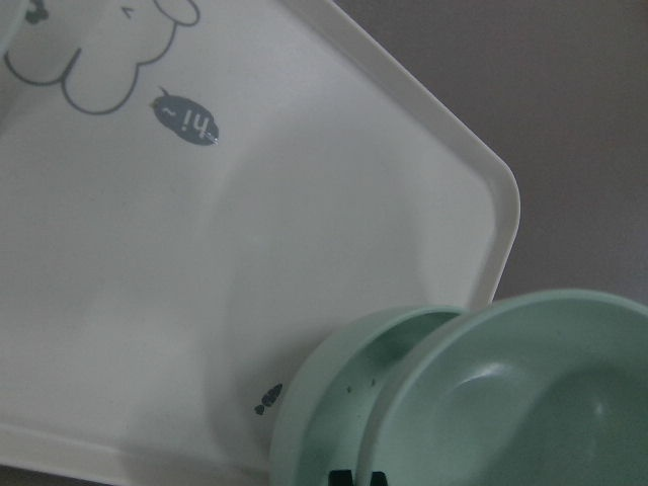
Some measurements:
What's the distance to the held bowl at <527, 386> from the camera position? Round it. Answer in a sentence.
From the lens, the held bowl at <527, 386> is about 21 cm away.
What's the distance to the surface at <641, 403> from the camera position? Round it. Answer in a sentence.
From the lens, the surface at <641, 403> is about 19 cm away.
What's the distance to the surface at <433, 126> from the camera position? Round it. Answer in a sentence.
From the lens, the surface at <433, 126> is about 26 cm away.
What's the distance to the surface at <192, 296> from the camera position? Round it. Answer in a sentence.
From the lens, the surface at <192, 296> is about 20 cm away.
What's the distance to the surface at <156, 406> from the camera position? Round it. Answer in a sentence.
From the lens, the surface at <156, 406> is about 20 cm away.
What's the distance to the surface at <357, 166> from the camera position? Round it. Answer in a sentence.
From the lens, the surface at <357, 166> is about 24 cm away.
